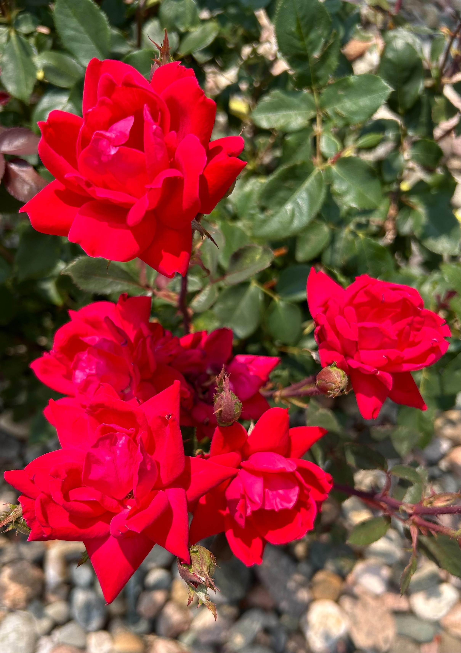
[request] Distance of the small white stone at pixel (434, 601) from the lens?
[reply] 419mm.
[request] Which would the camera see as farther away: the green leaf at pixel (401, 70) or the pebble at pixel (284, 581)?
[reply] The pebble.
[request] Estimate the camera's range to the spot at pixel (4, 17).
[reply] 339mm.
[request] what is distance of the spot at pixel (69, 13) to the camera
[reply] 311mm.
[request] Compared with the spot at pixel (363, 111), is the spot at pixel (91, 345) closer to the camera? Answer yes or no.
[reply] Yes.
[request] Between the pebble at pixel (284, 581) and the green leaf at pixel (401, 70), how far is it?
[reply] 281mm.
